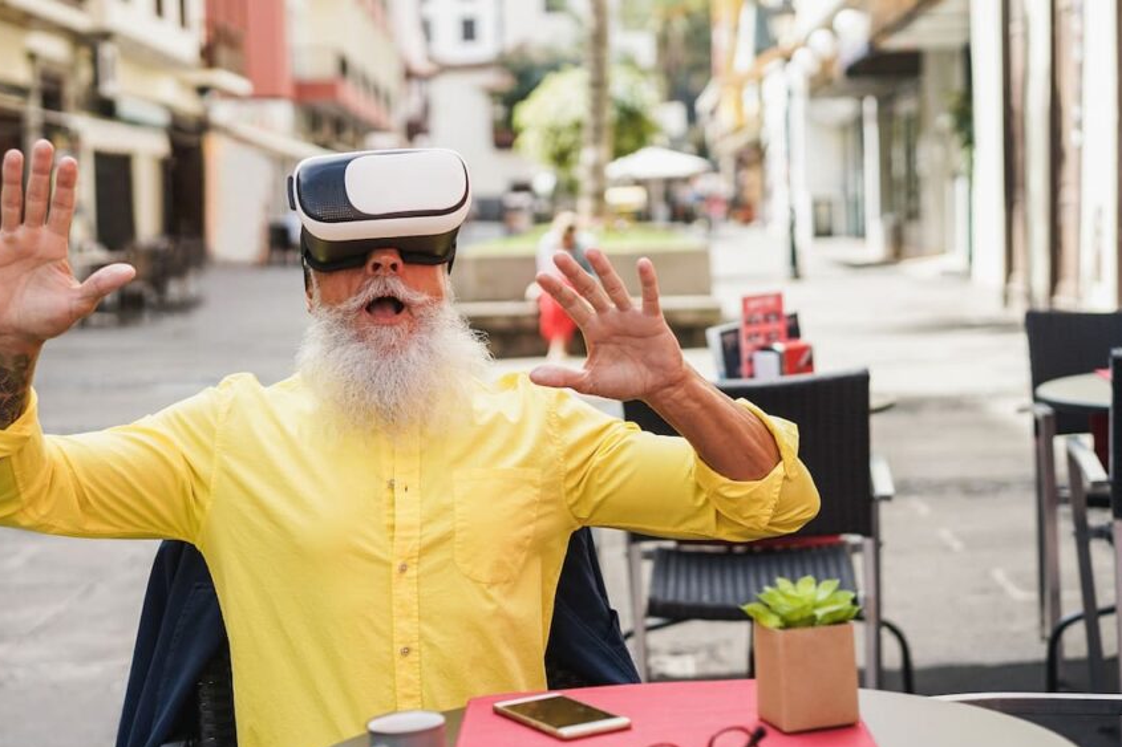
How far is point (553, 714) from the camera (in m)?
2.217
